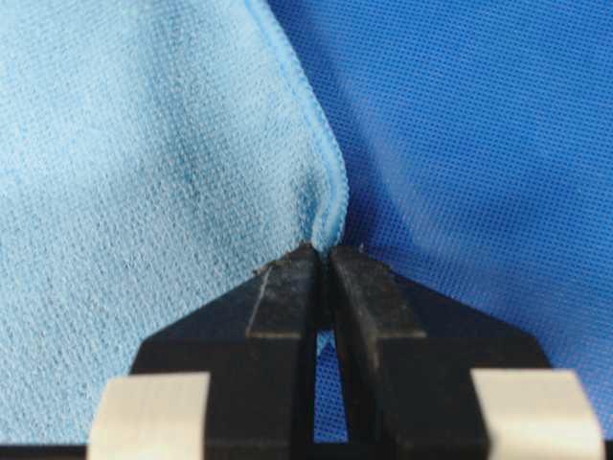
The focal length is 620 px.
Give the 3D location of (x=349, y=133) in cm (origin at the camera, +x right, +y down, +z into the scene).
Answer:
(1.1, -2.5, 14.5)

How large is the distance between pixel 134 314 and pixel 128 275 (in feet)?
0.033

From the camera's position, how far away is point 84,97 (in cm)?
16.3

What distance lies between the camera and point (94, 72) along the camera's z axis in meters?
0.163

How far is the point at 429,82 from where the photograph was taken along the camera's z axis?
14.5 cm

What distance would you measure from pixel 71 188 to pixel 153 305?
0.122 feet

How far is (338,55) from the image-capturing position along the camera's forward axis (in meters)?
0.146

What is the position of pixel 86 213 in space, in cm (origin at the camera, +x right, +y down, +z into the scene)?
(-5.6, -0.7, 16.1)

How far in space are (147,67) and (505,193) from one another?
0.096 metres

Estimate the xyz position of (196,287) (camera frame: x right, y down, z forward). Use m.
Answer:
(-0.027, 0.012, 0.159)

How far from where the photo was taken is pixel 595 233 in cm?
14.2

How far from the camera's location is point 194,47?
0.164 meters

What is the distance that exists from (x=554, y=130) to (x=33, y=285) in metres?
0.133

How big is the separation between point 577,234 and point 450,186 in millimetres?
31

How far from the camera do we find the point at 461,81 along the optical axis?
145mm

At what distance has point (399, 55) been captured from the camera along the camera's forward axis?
0.146m

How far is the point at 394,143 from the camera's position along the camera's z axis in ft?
0.475

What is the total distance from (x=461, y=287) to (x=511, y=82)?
4.9 centimetres
